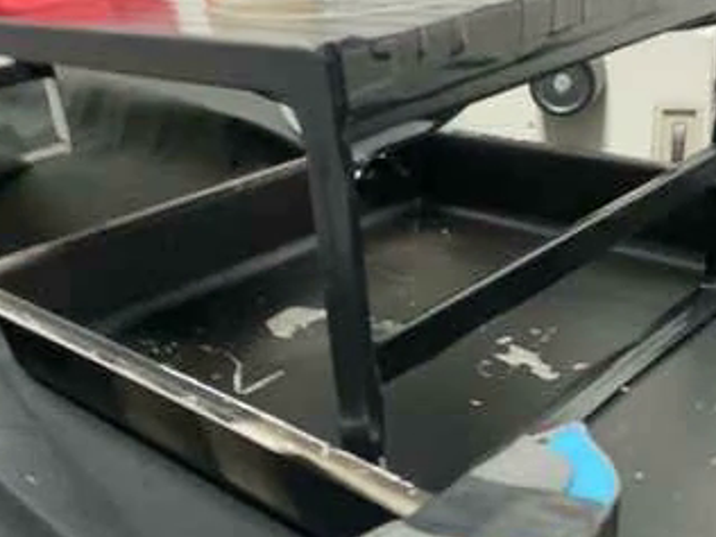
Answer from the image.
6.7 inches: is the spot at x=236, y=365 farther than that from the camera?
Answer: Yep
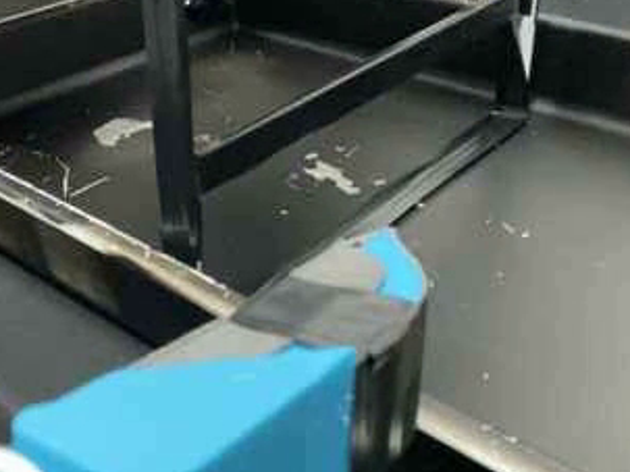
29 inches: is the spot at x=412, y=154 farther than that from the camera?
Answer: Nope
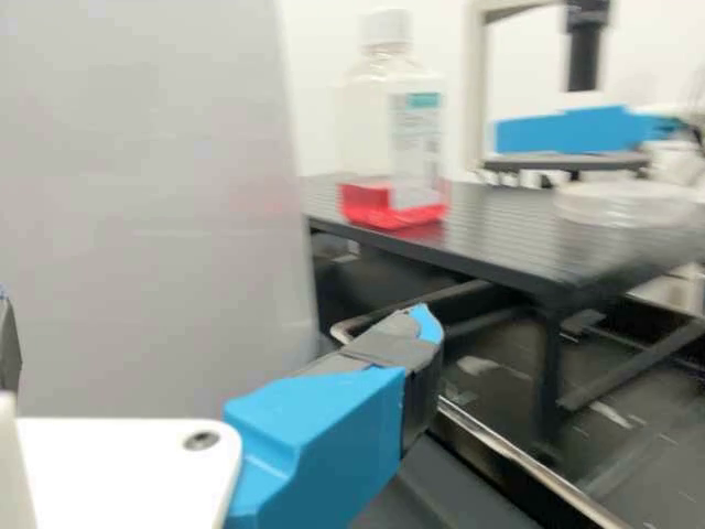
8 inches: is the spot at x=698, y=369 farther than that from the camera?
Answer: Yep
